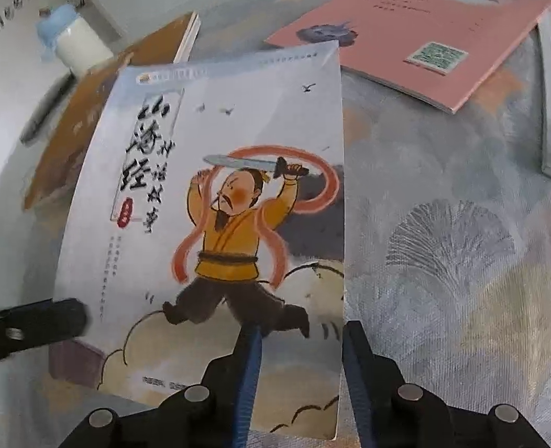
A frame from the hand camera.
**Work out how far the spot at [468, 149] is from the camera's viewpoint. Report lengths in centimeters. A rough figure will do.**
13 centimeters

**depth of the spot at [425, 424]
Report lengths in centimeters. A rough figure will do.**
6 centimeters

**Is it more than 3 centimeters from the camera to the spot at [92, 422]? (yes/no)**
yes

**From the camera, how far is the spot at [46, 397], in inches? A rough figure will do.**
6 inches

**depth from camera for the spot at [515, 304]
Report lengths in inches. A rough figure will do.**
4 inches

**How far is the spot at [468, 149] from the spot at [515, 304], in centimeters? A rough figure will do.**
7 centimeters

